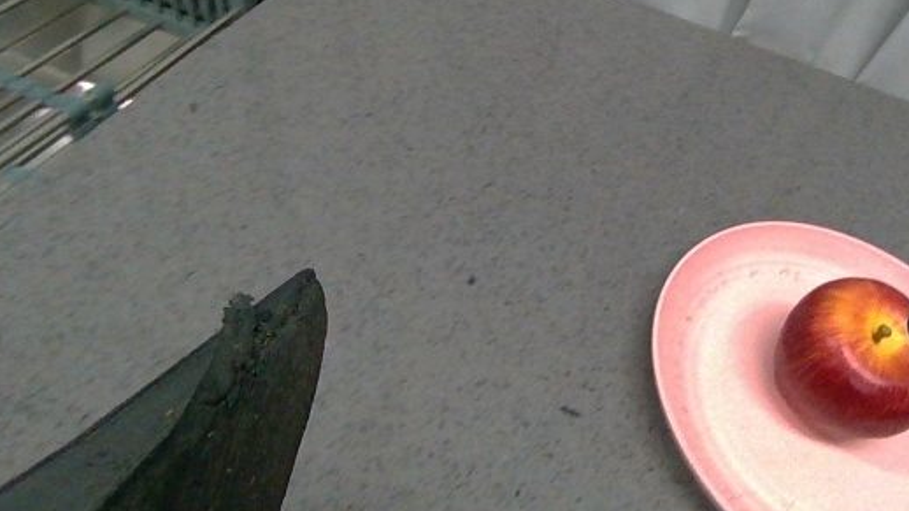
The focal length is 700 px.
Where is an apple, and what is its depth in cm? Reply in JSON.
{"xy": [846, 362], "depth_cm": 34.0}
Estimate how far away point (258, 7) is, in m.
0.57
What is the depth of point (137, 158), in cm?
43.1
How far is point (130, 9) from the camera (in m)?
0.63
